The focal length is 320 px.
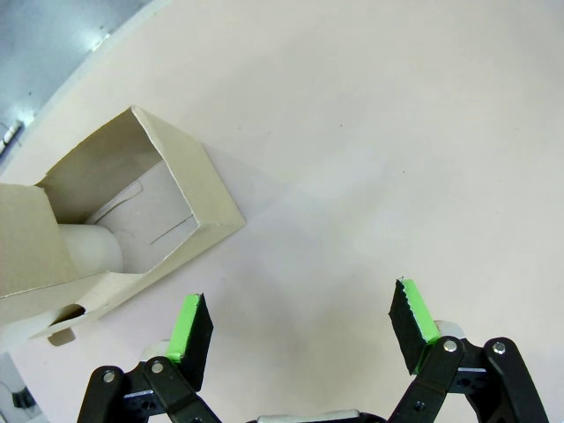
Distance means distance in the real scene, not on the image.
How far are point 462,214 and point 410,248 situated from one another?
0.166ft

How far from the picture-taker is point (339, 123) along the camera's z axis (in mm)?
240

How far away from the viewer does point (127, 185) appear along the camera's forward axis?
0.858 ft

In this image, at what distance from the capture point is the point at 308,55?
247 millimetres

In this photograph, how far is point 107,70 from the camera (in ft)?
0.909

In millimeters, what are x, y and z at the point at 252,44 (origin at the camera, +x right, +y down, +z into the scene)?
(-26, -152, 255)

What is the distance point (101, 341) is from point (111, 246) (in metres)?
0.101

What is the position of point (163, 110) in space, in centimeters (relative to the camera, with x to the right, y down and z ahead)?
(-10.6, -9.5, 26.4)

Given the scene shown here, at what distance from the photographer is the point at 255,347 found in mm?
241

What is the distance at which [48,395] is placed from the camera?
272 millimetres

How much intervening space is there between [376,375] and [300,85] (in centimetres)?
24.3

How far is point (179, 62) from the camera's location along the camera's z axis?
0.264m

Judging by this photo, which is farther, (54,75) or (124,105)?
(54,75)

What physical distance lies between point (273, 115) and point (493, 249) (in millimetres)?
209

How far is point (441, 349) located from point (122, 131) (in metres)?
0.204

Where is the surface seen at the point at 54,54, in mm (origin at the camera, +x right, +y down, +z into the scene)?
(-1212, -863, 1234)

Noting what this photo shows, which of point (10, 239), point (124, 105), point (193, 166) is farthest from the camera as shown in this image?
point (124, 105)

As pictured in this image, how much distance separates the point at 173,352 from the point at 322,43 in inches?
10.02

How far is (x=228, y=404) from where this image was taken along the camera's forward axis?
0.241m

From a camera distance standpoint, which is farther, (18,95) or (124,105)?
(18,95)

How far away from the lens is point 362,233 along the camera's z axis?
0.234 metres

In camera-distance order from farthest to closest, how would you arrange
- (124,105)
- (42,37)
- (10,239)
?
(42,37) > (124,105) > (10,239)

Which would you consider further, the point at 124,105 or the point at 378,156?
the point at 124,105
